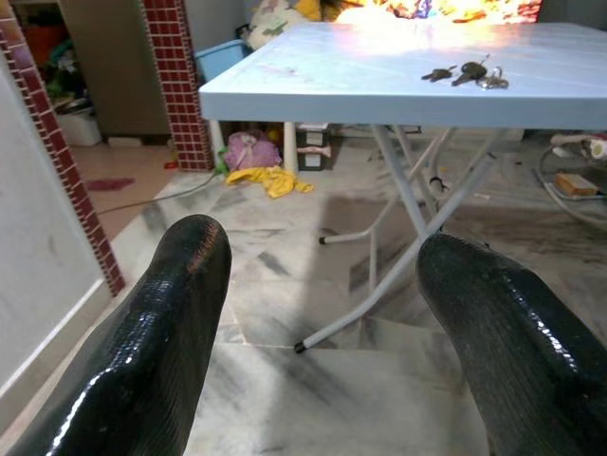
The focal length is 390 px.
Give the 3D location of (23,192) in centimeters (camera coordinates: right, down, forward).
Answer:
(-69.3, -8.8, 93.5)

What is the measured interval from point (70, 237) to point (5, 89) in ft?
1.300

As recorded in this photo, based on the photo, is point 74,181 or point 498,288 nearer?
point 498,288

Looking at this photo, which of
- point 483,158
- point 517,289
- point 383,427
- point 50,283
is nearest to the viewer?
point 517,289

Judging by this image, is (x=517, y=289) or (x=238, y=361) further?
(x=238, y=361)

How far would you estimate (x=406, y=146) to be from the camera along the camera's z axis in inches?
44.27

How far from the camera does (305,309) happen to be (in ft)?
3.873

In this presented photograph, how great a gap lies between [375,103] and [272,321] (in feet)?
2.609

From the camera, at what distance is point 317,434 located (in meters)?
0.870

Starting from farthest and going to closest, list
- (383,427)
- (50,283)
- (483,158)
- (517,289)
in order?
(50,283) → (383,427) → (483,158) → (517,289)

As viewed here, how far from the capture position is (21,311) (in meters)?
0.945

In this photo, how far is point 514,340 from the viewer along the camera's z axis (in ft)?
0.213

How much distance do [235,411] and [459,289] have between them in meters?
0.961

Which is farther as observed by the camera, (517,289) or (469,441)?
(469,441)

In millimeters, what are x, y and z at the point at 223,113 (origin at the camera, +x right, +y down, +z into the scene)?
(-123, -169, 568)

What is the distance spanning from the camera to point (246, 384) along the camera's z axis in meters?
0.978

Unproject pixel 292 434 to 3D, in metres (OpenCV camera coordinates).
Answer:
(-0.032, 0.468, 0.872)

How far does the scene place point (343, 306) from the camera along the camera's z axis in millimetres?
1182

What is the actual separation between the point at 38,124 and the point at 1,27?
0.212 m

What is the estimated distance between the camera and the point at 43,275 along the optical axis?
100.3cm

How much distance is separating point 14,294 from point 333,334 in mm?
812

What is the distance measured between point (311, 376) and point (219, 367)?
9.71 inches

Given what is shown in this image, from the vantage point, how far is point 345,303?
1.193 metres
